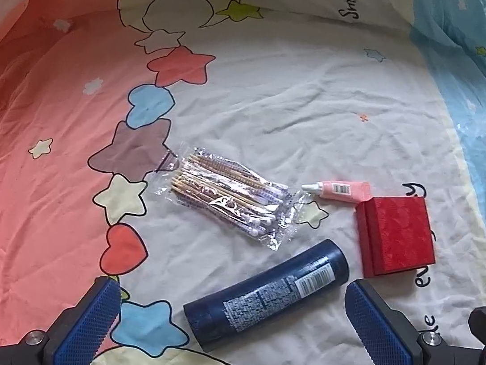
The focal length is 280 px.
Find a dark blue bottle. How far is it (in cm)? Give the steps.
Position in the image: (236, 308)
Opposite edges: (258, 273), (278, 314)
Apparent size = sqrt((278 - 258)**2 + (314 - 273)**2) = 46 px
Physical size ~ 3.5 cm
Distance = focal length * physical size / apparent size = 280 * 3.5 / 46 = 21.3 cm
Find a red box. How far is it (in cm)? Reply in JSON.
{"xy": [393, 226], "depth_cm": 21.3}
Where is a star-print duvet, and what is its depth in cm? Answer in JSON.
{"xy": [303, 38], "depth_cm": 33.2}
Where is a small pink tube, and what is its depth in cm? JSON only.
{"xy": [348, 191], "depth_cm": 25.0}
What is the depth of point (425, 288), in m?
0.226
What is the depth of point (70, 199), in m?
0.250
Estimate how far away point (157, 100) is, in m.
0.291
